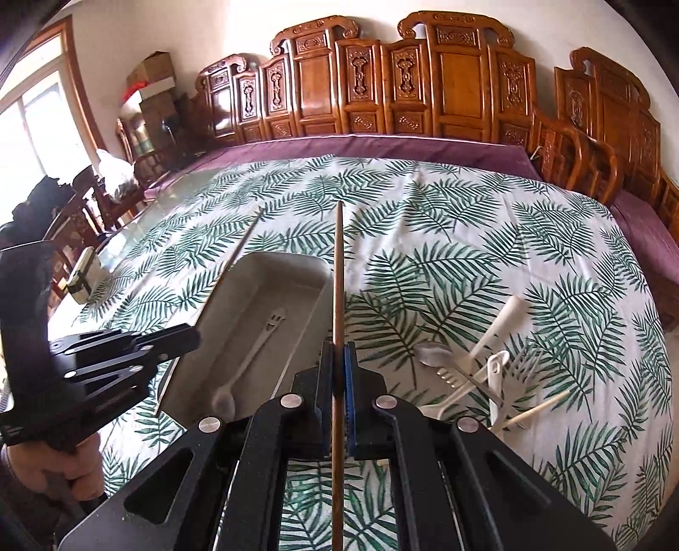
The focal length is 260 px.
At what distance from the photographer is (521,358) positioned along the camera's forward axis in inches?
8.26

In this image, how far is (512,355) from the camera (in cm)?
21.5

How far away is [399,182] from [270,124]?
3.890ft

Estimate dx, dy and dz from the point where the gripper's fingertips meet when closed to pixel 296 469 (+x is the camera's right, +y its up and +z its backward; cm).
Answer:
(-3.7, -12.1, -5.3)

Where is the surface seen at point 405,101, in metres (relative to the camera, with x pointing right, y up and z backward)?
(0.299, 0.826, -0.923)

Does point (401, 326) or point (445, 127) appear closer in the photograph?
point (401, 326)

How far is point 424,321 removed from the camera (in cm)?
26.4

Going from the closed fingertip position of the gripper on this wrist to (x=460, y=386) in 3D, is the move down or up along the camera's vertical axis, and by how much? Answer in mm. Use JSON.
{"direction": "down", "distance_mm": 55}

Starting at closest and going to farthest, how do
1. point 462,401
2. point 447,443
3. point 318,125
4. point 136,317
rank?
1. point 447,443
2. point 462,401
3. point 136,317
4. point 318,125

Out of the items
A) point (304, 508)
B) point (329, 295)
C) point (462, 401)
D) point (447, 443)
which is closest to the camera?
point (447, 443)

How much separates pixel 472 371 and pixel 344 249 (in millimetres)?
227

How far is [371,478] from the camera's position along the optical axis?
0.556ft

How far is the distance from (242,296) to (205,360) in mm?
93

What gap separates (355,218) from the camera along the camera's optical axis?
40.2 centimetres

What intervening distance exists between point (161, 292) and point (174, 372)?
0.23 meters

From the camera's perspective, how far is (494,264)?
295 mm

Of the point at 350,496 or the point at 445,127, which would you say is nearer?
the point at 350,496

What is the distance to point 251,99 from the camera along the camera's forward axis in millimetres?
1202

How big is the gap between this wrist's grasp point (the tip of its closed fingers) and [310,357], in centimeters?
11.3

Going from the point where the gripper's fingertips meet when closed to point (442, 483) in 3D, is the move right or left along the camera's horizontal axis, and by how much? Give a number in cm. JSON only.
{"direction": "right", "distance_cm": 2.4}

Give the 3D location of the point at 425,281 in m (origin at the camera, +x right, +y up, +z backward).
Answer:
(0.104, 0.005, -0.297)

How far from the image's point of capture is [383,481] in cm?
16.6

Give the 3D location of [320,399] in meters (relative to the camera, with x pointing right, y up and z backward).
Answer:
(-0.006, -0.039, -0.083)

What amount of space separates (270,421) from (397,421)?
0.04 meters

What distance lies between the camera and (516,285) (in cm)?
26.9

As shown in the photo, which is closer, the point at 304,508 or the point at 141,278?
the point at 304,508

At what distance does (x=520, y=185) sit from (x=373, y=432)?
57.3 centimetres
